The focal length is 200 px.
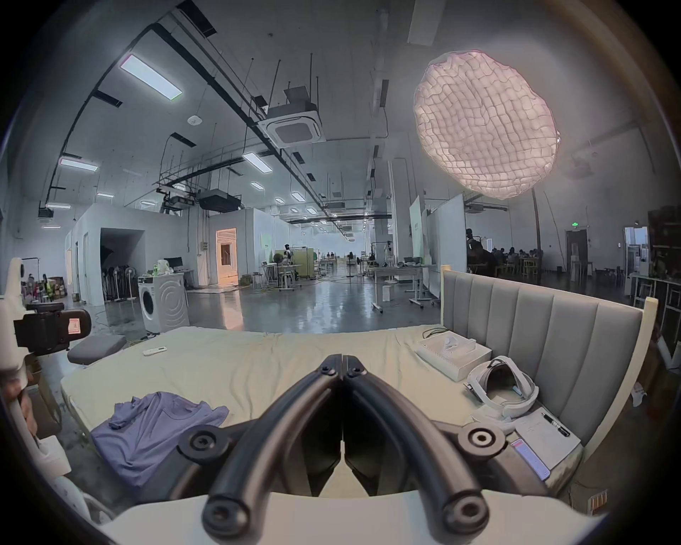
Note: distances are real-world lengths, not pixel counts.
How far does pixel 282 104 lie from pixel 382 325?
5.855 m

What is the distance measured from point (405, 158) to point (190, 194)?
25.239 feet

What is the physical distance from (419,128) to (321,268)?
6.460 m

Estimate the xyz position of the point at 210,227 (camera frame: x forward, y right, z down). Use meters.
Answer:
(6.873, -5.206, -1.803)

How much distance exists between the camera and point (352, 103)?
4.180 metres

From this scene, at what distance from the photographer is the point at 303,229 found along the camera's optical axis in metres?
7.511

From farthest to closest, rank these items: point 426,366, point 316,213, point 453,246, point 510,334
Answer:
point 316,213, point 453,246, point 426,366, point 510,334

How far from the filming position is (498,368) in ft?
1.572

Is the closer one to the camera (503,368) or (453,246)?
(503,368)

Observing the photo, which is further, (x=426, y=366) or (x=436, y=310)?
(x=436, y=310)

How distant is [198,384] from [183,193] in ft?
25.556

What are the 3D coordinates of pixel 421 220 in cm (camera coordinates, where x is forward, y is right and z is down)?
(384.3, 166.3, -106.2)

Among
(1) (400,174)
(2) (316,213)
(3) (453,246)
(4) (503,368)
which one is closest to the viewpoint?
(4) (503,368)

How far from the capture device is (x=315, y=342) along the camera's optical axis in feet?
3.493

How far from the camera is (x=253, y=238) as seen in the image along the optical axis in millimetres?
6893

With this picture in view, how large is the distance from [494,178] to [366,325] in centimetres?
232.4

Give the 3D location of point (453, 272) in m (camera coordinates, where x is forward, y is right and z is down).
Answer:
(1.046, 0.649, -0.001)

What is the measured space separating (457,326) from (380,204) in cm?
700.5

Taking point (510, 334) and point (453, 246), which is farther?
point (453, 246)

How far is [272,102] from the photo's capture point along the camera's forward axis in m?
3.936

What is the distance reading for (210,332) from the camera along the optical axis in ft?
3.859

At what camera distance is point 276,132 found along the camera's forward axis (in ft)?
9.647

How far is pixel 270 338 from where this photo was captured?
1.140 metres
